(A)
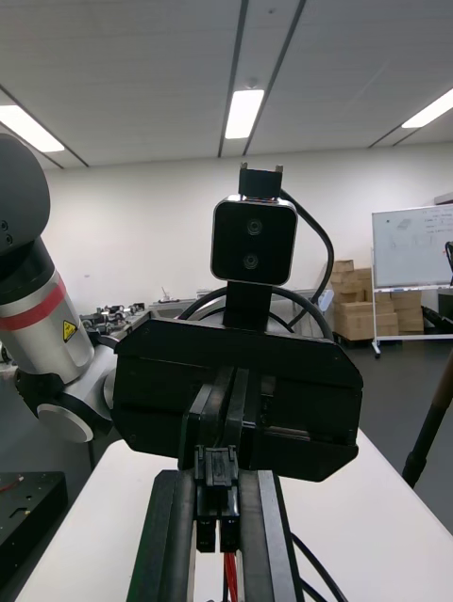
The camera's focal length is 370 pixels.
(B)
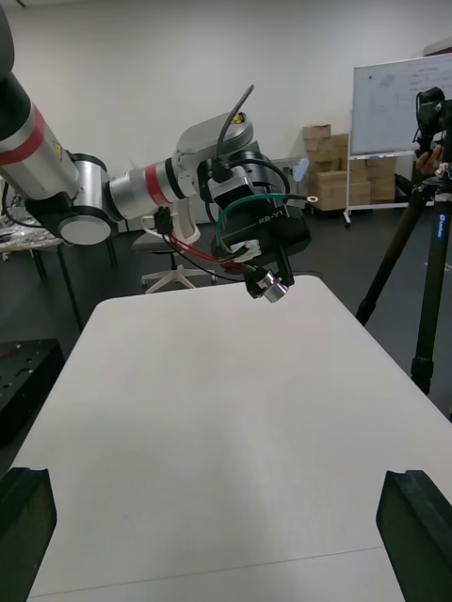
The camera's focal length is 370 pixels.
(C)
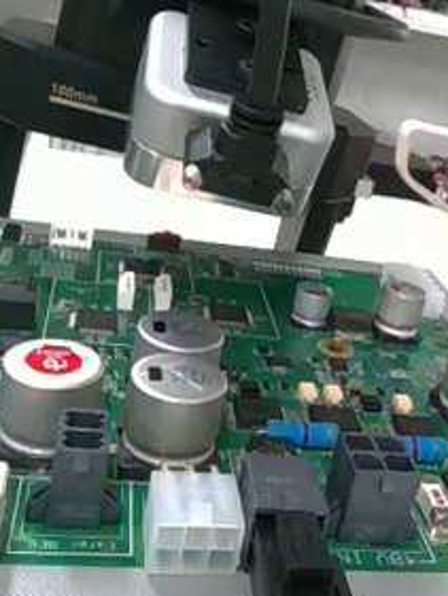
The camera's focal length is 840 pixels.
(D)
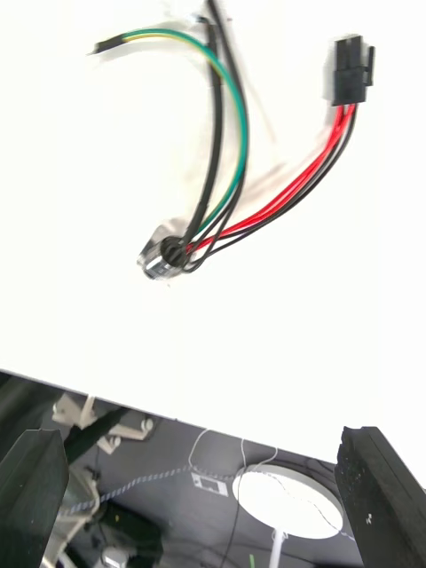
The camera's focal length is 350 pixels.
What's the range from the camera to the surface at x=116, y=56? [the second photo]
The depth is 13.8 feet.
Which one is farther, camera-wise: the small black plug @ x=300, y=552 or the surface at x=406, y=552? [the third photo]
It would be the surface at x=406, y=552.
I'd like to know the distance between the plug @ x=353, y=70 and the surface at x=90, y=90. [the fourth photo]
About 0.5 feet, straight-line.
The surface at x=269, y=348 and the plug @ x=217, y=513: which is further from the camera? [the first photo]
That's the surface at x=269, y=348.
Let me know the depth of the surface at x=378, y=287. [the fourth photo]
The depth is 0.7 feet.
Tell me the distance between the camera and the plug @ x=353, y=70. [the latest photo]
The depth is 0.5 feet.
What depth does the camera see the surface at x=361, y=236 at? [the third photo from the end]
That's 12.8 feet.
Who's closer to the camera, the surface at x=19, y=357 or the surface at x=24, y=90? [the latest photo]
The surface at x=24, y=90, by the look of it.
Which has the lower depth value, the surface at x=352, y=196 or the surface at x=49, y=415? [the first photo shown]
The surface at x=49, y=415 is closer.
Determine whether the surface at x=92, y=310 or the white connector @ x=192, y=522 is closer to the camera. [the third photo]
The white connector @ x=192, y=522 is the nearer one.
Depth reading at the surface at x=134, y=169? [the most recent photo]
Looks like 0.7 feet.
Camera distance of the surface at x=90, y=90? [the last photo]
About 0.7 feet.
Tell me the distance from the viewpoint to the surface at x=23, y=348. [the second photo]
It's roughly 7.0 feet from the lens.
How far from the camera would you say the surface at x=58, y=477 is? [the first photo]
I'd estimate 6.3 feet.
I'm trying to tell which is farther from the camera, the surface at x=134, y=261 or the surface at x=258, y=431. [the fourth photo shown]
It's the surface at x=258, y=431.
